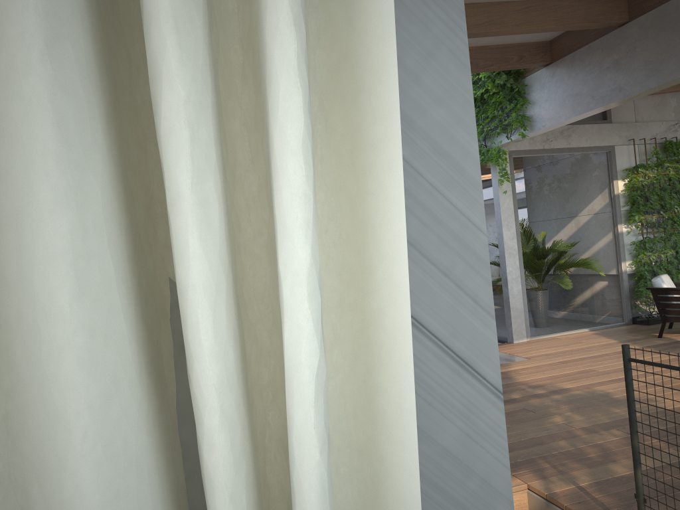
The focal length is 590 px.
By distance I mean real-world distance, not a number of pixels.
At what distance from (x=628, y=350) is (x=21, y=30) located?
2807 mm

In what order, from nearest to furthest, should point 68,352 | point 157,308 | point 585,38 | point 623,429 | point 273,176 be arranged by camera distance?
point 68,352 < point 273,176 < point 157,308 < point 623,429 < point 585,38

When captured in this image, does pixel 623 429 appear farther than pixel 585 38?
No

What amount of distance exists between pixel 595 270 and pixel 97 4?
29.4ft

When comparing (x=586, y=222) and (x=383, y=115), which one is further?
(x=586, y=222)

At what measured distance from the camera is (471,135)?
79cm

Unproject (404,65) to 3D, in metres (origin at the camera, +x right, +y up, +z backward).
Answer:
(0.08, 0.25, -0.76)

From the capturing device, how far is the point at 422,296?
76 centimetres

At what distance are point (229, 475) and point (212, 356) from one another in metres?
0.11

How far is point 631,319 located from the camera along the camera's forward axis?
28.5ft

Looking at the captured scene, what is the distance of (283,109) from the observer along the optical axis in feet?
1.79

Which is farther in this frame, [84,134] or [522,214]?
[522,214]

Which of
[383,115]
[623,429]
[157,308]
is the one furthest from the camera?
[623,429]

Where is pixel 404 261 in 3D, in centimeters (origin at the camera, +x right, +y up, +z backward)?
(6, -1, -59)

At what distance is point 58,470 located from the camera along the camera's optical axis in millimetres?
500

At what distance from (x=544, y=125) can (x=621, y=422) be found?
3838 millimetres

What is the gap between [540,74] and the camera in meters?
6.99

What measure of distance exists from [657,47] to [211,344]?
6.04 m

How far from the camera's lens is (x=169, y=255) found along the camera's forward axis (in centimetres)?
67

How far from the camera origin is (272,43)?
1.81 feet

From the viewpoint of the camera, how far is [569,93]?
21.5 ft

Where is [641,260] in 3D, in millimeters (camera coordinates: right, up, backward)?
(4393, -82, -8590)

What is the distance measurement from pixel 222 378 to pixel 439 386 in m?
0.33
